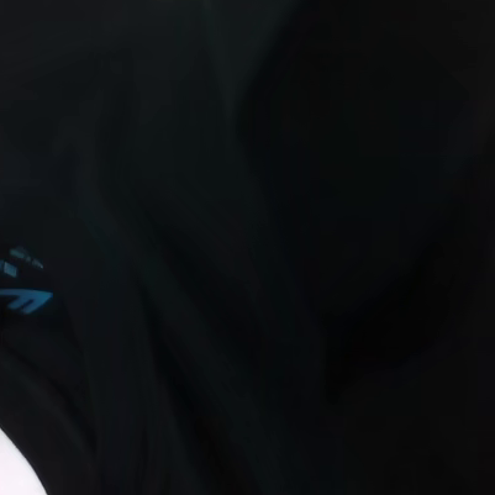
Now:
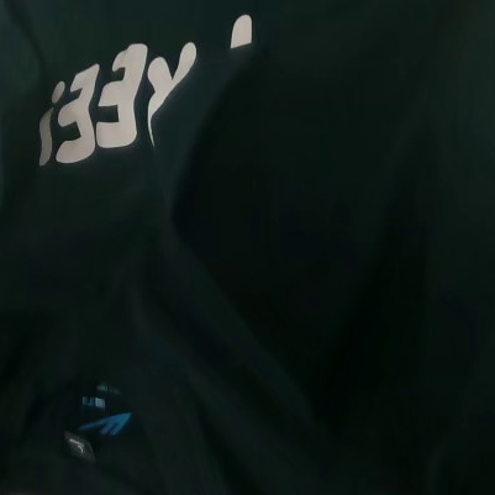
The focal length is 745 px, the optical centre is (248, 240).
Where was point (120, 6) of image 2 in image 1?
out of view
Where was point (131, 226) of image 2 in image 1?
[94, 69]
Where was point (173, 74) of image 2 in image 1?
out of view
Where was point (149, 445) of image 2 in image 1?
[75, 339]
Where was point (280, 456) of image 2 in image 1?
[253, 402]
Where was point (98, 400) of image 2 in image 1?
[8, 266]
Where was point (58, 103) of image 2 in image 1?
out of view
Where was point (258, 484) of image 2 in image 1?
[216, 425]
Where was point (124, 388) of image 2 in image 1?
[49, 263]
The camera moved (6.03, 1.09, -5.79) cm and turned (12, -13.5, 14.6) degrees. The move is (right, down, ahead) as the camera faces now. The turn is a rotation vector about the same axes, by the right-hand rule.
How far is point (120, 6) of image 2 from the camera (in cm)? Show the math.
Match in image 1: out of view, so can't triangulate
Estimated depth: about 40.6 cm
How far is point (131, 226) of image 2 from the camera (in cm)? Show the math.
Match in image 1: (94, 69)
Lens distortion: small
Corrected for the turn = (94, 69) rotated by (-12, 13.5, -14.6) degrees = (255, 249)
Parallax in x = 255 - 131 = 124 px
Pixels from centre = 255 - 248 = 7 px
Depth = (focal length * move right - pixels from centre * move ahead) / parallax = (745 * 6.03 - 7 * (-5.79)) / 124 = (4492.35 - (-40.53)) / 124 = 4532.88 / 124 = 36.6 cm
